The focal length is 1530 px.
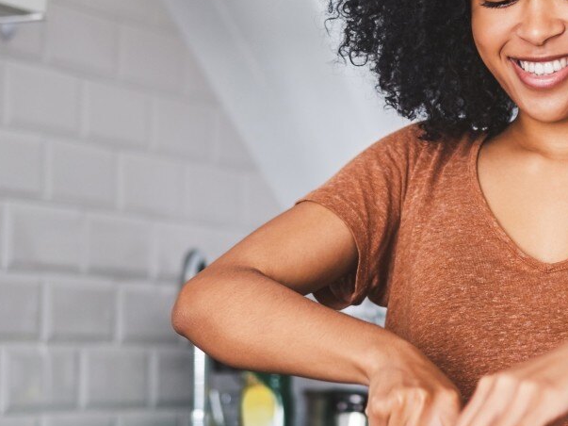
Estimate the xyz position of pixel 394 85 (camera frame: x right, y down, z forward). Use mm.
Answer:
(122, -141, 1692)

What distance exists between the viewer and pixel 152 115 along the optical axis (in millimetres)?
2725

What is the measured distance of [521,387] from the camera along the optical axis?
3.29 feet

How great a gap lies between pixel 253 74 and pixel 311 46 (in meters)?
0.17

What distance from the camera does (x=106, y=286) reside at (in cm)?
262

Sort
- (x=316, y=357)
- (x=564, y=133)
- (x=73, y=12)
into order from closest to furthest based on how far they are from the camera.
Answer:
1. (x=316, y=357)
2. (x=564, y=133)
3. (x=73, y=12)

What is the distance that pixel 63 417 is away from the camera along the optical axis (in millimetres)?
2513

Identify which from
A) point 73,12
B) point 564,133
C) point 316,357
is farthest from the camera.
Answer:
point 73,12

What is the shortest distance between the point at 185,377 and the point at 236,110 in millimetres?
525

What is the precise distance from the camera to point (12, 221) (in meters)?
2.41

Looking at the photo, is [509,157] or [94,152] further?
[94,152]

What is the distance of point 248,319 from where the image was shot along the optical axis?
1387 millimetres

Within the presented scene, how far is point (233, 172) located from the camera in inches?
116

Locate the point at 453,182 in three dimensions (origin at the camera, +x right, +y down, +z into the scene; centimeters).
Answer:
(17, -3, 157)

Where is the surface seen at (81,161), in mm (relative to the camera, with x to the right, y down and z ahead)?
(-338, -85, 2558)

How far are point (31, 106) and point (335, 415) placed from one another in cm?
76

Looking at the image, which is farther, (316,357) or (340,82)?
(340,82)

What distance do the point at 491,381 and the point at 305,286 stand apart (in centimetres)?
53

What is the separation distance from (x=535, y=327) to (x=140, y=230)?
4.40 feet

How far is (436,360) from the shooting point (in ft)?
4.93

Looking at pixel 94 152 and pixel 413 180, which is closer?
pixel 413 180

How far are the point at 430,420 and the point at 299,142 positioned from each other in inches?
74.0

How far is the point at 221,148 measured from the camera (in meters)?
2.92
